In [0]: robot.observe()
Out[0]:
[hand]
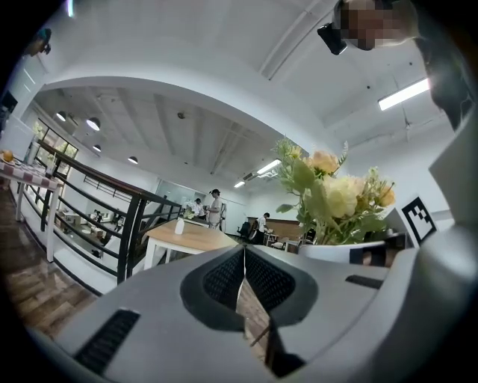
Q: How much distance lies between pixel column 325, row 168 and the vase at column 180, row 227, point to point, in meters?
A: approximately 1.02 m
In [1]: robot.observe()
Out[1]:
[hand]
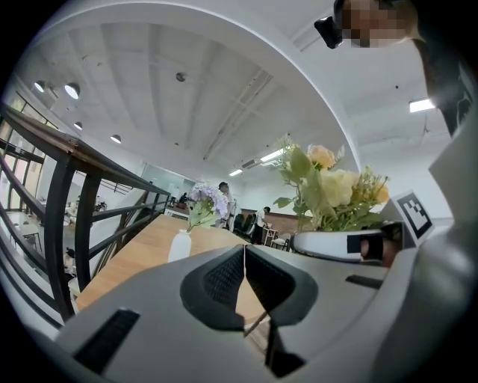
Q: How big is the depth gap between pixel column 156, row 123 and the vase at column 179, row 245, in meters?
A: approximately 3.33 m
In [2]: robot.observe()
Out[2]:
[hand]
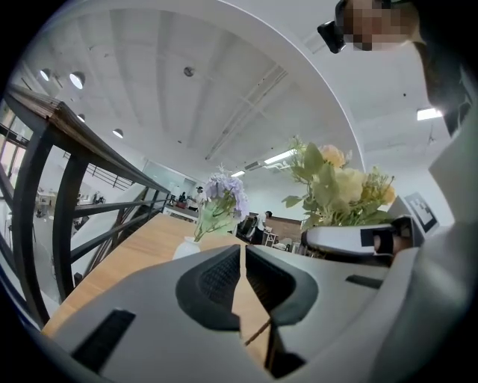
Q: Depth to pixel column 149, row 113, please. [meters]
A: approximately 3.21 m
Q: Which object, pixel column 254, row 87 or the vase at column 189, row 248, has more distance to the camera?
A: pixel column 254, row 87
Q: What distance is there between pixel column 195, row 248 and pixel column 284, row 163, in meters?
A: approximately 3.39 m
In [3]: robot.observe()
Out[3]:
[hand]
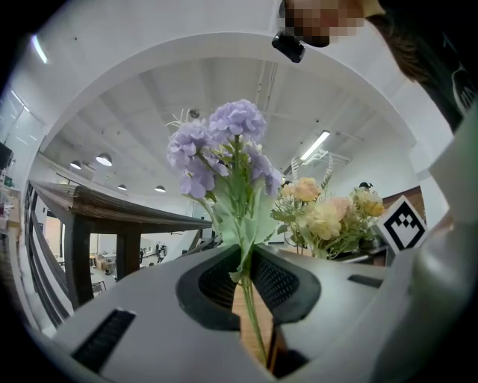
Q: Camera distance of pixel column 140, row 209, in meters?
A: approximately 0.25 m
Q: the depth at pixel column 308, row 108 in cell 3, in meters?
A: approximately 2.02 m
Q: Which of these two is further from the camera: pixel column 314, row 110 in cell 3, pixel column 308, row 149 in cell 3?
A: pixel column 308, row 149 in cell 3
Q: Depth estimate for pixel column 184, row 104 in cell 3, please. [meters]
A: approximately 2.12 m
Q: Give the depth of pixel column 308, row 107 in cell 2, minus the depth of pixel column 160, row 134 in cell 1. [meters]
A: -2.50 m
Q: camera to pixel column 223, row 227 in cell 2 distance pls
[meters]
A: approximately 0.27 m
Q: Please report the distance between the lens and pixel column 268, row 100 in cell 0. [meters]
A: approximately 1.43 m
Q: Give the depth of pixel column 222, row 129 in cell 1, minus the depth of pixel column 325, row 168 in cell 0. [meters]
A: 3.36 m
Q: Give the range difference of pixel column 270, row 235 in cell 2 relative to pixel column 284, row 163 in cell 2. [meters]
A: approximately 0.84 m
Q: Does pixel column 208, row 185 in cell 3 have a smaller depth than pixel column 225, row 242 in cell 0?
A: yes
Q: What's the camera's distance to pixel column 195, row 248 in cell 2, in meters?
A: approximately 0.22 m
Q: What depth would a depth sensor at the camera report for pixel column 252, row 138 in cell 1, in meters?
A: approximately 3.47 m
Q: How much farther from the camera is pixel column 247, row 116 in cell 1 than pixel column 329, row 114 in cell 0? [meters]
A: 0.90 m
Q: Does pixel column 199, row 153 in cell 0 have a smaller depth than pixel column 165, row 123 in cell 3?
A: no
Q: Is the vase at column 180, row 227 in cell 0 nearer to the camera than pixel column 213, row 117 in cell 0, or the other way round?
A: the vase at column 180, row 227 in cell 0
